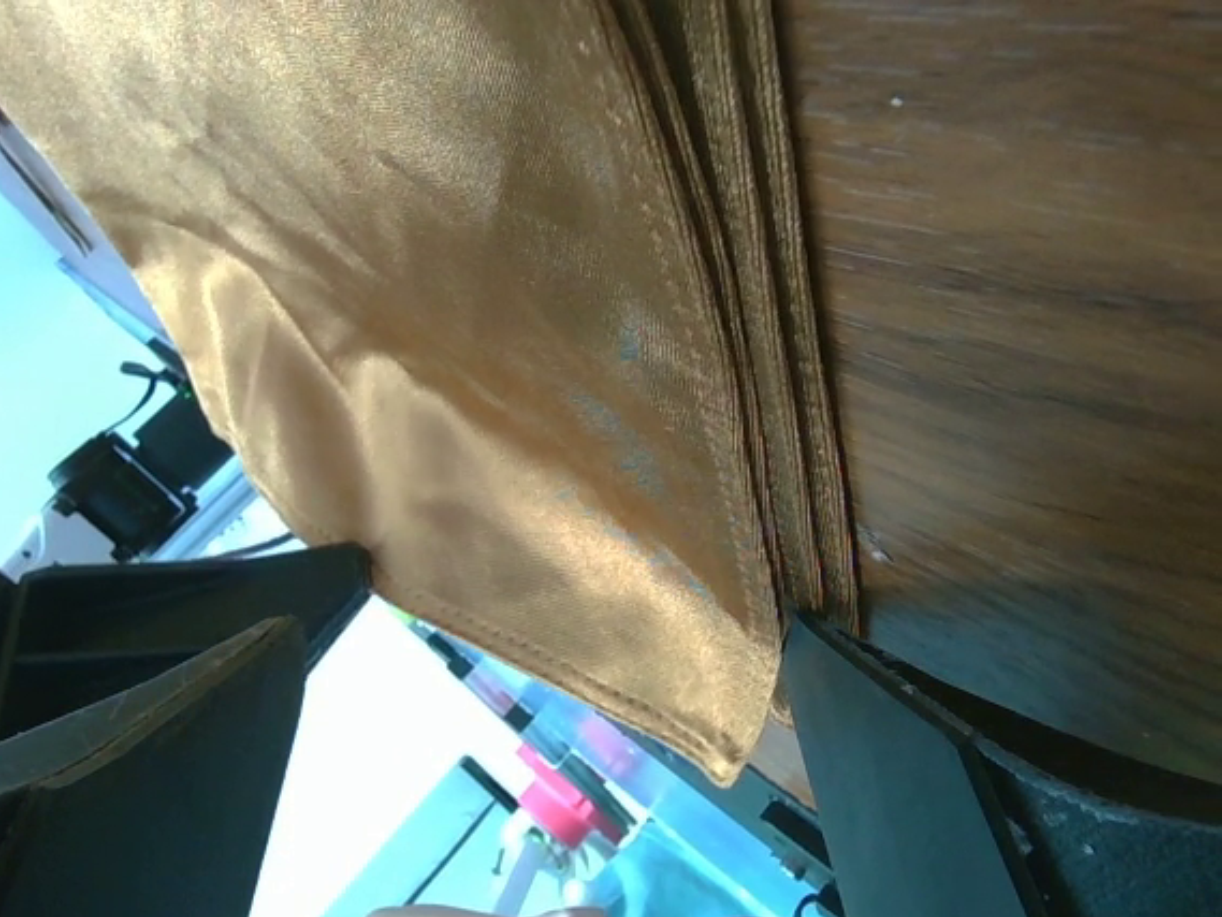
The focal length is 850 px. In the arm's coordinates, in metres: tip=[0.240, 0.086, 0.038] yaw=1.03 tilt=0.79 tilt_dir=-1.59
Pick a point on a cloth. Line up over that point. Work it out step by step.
Cloth: pixel (464, 256)
Where the gripper would land: (627, 536)
Offset right in the picture ≈ -0.041 m
Offset up in the picture ≈ 0.039 m
Picture right, in the arm's axes = (cos(yaw), sin(yaw)) = (cos(1.03), sin(1.03)) = (0.515, 0.857)
Picture up, in the arm's axes = (-sin(yaw), cos(yaw)) = (-0.857, 0.515)
Move = offset right * picture right + offset up * picture up = -0.041 * (0.515, 0.857) + 0.039 * (-0.857, 0.515) = (-0.055, -0.015) m
Target = tip + move = (0.240, 0.086) + (-0.055, -0.015) = (0.185, 0.071) m
Distance to move = sqrt((-0.055)^2 + (-0.015)^2) = 0.057 m
Lined up to begin with (within 0.02 m)? 0.057 >= 0.02, so no
